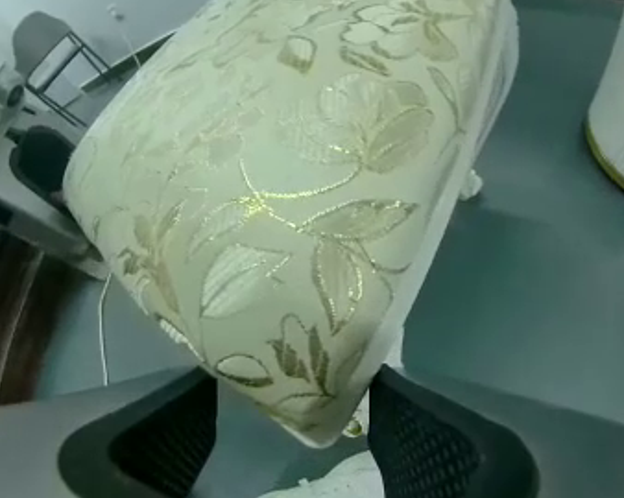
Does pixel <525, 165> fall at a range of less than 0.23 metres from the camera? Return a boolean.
False
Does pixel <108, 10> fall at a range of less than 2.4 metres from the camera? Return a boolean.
True
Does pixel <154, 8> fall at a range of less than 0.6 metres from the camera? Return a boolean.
False
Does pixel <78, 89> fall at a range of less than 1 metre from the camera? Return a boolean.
False
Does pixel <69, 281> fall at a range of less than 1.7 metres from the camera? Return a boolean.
True
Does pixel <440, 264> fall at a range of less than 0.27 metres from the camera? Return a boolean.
False
